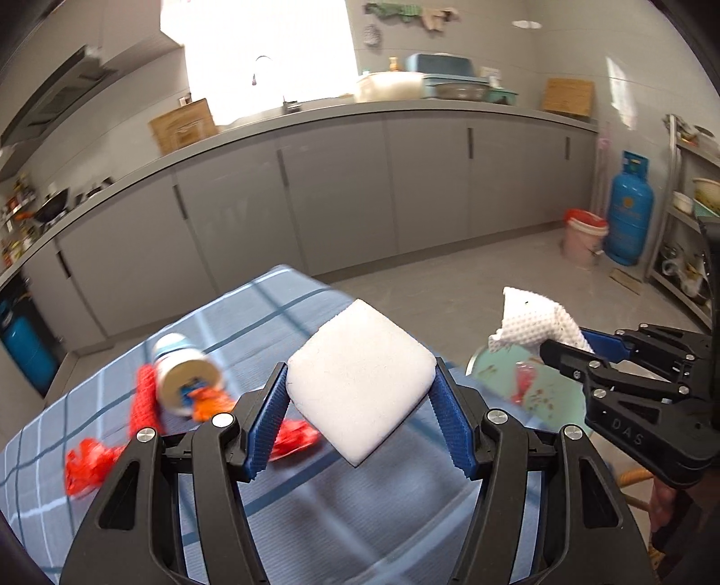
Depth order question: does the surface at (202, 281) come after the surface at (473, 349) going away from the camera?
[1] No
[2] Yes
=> 2
